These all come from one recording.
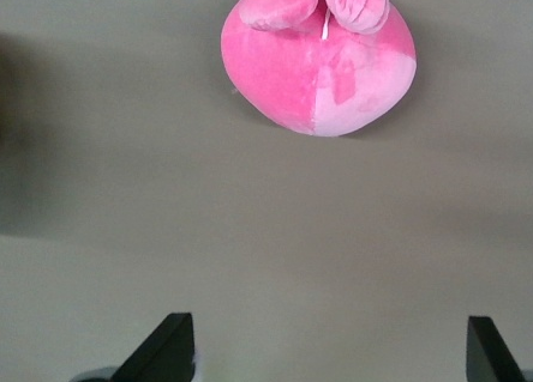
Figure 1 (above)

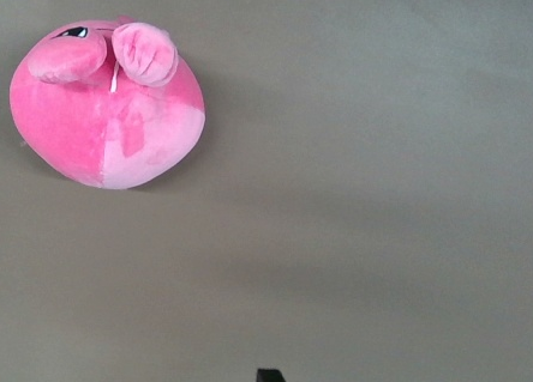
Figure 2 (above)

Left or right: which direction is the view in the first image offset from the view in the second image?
Left
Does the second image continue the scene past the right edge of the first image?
Yes
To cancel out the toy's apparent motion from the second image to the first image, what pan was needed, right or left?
Right
